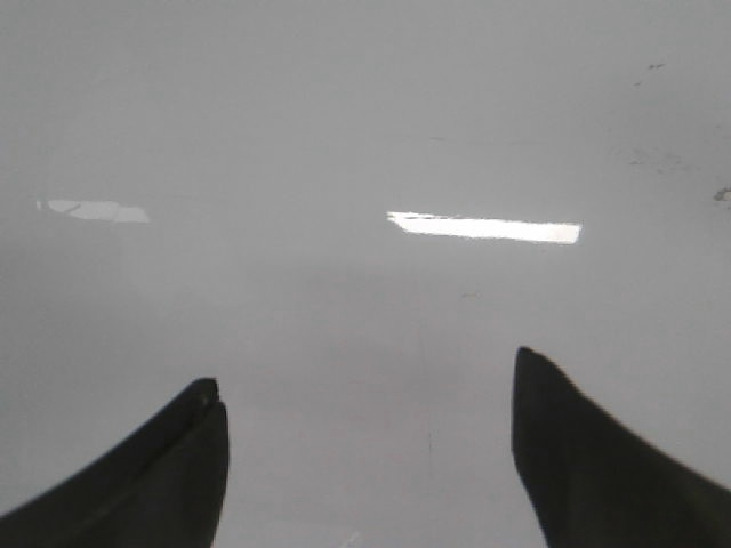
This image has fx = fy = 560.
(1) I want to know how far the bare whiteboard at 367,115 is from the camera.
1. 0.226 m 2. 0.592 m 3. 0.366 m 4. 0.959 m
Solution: 3
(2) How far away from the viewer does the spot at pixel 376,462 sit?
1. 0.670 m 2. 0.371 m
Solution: 2
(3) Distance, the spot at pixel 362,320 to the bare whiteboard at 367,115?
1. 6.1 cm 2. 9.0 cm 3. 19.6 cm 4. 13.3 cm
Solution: 4
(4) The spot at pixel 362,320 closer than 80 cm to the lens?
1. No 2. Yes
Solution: 2
